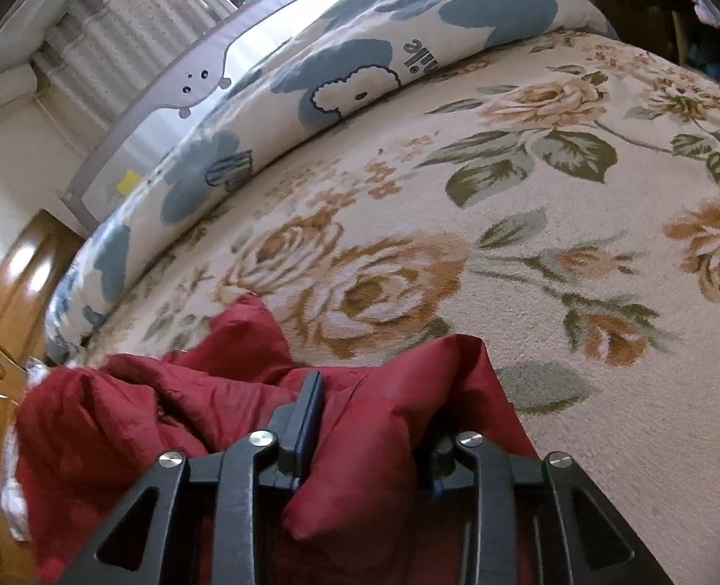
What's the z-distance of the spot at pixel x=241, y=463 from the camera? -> 6.8 centimeters, roughly.
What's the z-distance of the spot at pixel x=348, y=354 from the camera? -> 21.4 centimeters, roughly.
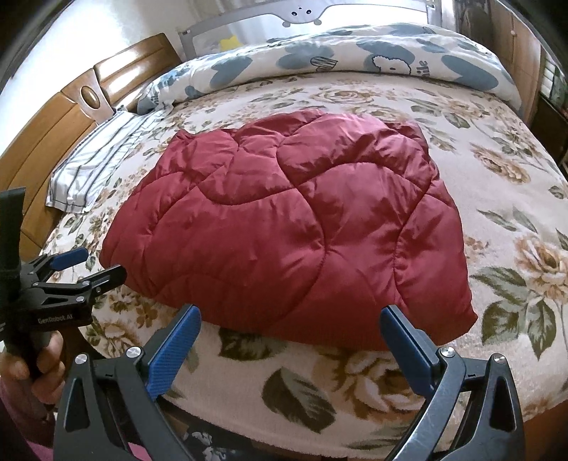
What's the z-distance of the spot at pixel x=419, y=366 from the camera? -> 6.7 centimeters, roughly.
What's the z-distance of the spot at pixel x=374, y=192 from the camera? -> 19.2 centimeters, roughly.
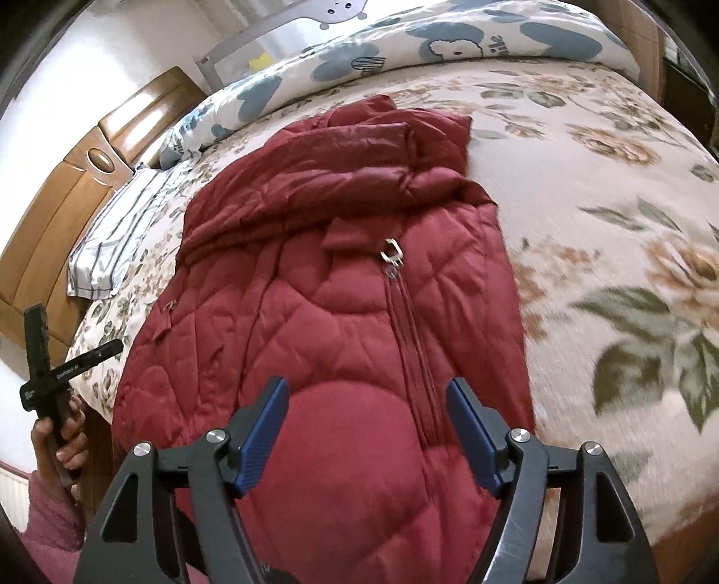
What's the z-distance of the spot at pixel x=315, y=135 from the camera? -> 29.1 centimeters, roughly.
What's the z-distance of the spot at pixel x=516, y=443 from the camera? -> 6.9 centimeters, roughly.
